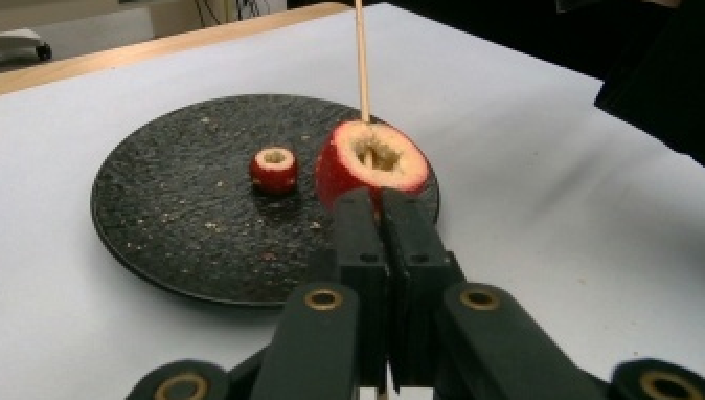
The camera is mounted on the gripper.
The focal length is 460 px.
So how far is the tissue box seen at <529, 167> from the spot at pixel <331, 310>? not in the image
